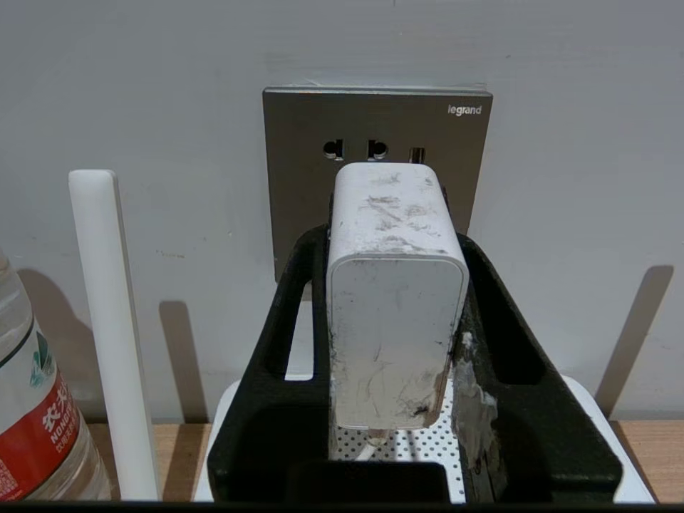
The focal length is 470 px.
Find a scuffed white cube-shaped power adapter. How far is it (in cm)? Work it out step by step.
Pixel: (397, 271)
Endpoints: (327, 296), (464, 296)
Size in pixels = 464 - 327 = 137 px
Physical size ≈ 3.0 cm
Depth = focal length · physical size / size in pixels = 470 · 3.0 / 137 = 10.3 cm
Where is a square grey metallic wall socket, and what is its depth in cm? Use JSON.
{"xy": [333, 127], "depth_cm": 17.3}
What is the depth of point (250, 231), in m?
0.207
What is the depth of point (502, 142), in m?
0.188
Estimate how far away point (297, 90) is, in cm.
16.7
